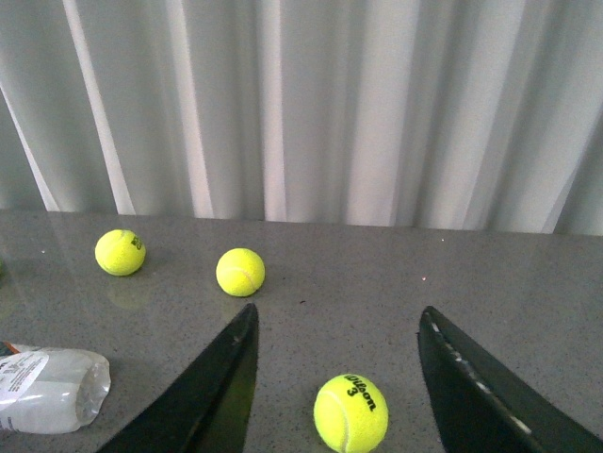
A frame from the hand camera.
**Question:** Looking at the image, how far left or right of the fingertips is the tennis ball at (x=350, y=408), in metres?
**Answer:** Right by 0.034 metres

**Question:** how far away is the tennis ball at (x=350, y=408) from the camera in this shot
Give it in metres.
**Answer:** 0.320 metres

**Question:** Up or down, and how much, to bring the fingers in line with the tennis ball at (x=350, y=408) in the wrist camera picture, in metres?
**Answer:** Down by 0.222 metres

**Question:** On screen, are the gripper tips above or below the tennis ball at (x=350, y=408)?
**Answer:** Above

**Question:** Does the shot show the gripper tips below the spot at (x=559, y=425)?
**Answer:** No

